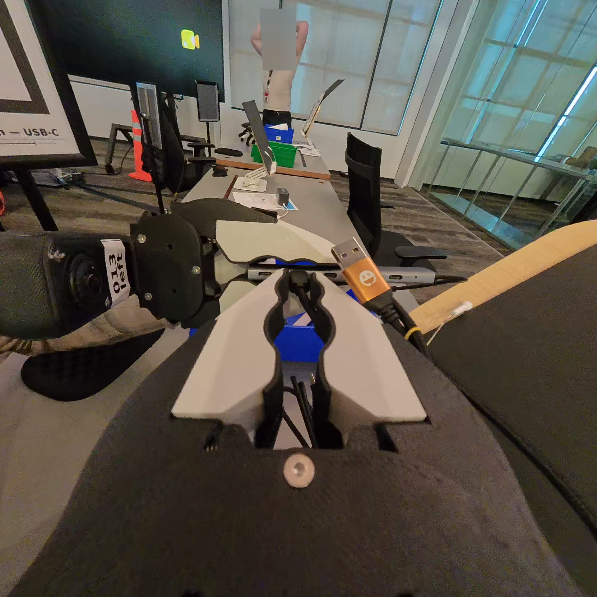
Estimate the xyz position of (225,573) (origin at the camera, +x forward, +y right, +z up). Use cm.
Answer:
(3.8, -1.1, -4.2)

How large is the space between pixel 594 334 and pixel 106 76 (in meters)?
4.243

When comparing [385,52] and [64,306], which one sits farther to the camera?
[385,52]

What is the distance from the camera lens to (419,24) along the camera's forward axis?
12.098 feet

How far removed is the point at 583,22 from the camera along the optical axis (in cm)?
364.2

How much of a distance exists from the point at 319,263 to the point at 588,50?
6876 mm

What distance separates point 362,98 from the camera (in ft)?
13.768

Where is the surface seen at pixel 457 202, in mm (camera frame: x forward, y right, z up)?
(4210, 2679, 1607)

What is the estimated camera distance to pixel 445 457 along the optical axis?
0.183 feet

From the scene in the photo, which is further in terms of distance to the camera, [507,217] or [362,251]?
[507,217]

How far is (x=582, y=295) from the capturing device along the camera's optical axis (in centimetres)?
20.5

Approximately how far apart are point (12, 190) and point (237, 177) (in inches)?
101.99

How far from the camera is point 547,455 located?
0.546ft

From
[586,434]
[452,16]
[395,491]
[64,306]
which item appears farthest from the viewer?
[452,16]

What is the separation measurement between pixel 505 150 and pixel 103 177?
213.87 inches

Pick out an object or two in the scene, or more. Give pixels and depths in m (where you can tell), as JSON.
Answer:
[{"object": "black usb-c cable", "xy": [305, 300]}, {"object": "grey table", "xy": [48, 452], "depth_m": 0.293}, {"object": "blue box", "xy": [297, 339], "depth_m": 0.388}, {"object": "orange USB-A plug", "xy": [360, 274], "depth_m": 0.123}, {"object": "slim grey hub", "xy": [407, 274], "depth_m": 0.157}]

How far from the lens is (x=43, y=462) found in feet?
0.937

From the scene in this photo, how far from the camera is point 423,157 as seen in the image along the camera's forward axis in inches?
177.83
